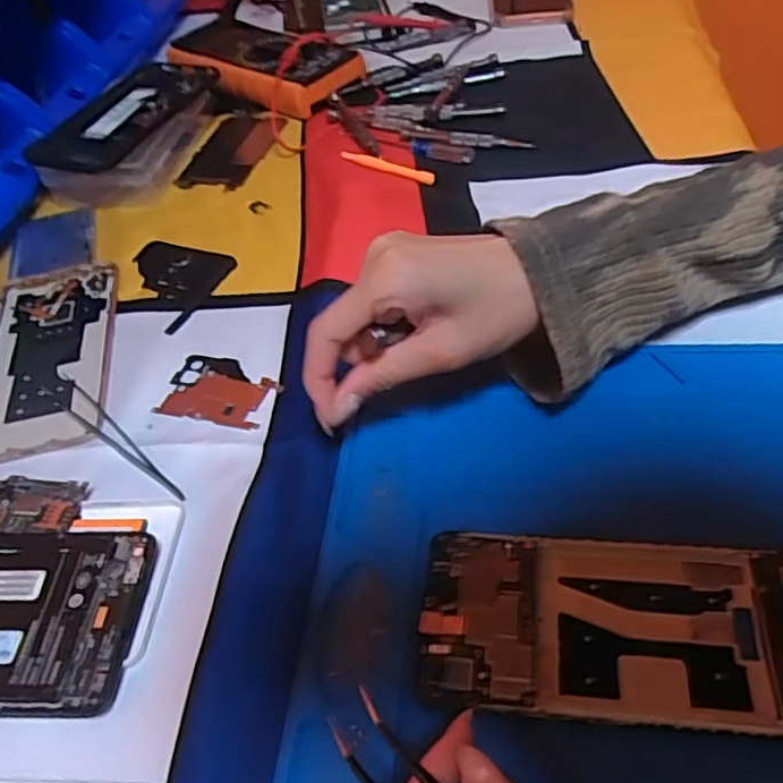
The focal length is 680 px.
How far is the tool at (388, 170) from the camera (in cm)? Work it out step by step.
Edge pixels: (340, 154), (435, 181)
Actual span parallel to the image plane ≈ 7.3 cm
Span in the image = sqrt((435 - 340)^2 + (181 - 154)^2) = 99 px
Distance = focal length * actual span / span in the image = 680 * 7.3 / 99 = 50.1 cm
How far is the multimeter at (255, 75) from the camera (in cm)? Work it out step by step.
Edge pixels: (172, 41), (351, 84)
Actual span parallel to the image plane ≈ 16.5 cm
Span in the image = sqrt((351 - 172)^2 + (84 - 41)^2) = 184 px
Distance = focal length * actual span / span in the image = 680 * 16.5 / 184 = 61.0 cm
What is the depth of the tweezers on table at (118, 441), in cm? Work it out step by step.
Edge pixels: (38, 384), (184, 496)
Actual span parallel to the image plane ≈ 9.5 cm
Span in the image = sqrt((184 - 38)^2 + (496 - 384)^2) = 184 px
Distance = focal length * actual span / span in the image = 680 * 9.5 / 184 = 35.1 cm
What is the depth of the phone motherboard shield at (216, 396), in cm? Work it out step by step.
Edge pixels: (174, 373), (277, 392)
Actual span parallel to the image plane ≈ 5.7 cm
Span in the image = sqrt((277 - 174)^2 + (392 - 373)^2) = 105 px
Distance = focal length * actual span / span in the image = 680 * 5.7 / 105 = 36.9 cm
